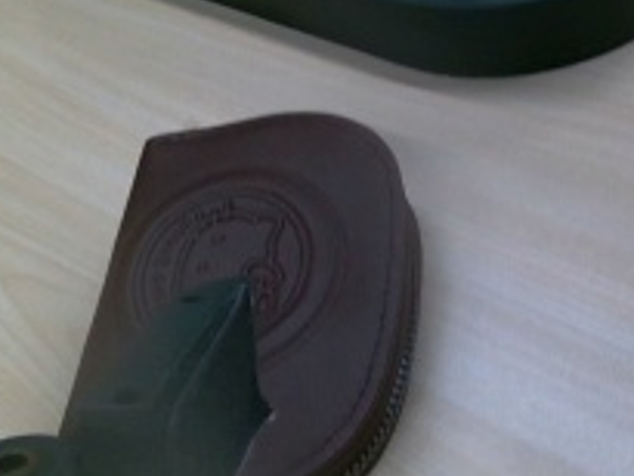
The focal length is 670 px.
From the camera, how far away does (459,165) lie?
0.20 metres

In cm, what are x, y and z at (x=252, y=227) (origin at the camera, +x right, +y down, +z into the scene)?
(-1.6, -0.3, 18.1)

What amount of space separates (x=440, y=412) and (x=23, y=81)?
0.23m

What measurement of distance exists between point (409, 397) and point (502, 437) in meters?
0.03

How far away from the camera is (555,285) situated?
0.568 feet

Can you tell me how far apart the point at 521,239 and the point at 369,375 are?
6.4 centimetres

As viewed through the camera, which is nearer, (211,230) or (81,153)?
(211,230)

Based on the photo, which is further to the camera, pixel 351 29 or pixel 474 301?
pixel 351 29

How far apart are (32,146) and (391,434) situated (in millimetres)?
188

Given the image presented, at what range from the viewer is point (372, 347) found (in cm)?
15.2

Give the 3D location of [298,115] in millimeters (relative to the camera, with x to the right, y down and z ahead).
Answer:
(-4, -35, 197)

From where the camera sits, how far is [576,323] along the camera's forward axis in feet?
0.54

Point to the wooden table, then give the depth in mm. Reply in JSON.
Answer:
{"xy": [623, 251], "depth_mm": 171}

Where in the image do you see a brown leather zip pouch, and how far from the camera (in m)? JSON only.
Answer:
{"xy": [270, 292], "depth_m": 0.169}

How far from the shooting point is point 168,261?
7.23 inches

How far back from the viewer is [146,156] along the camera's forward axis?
0.684ft

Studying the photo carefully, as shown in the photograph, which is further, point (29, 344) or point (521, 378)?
point (29, 344)

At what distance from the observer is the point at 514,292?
0.18 metres

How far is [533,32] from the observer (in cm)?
19.6
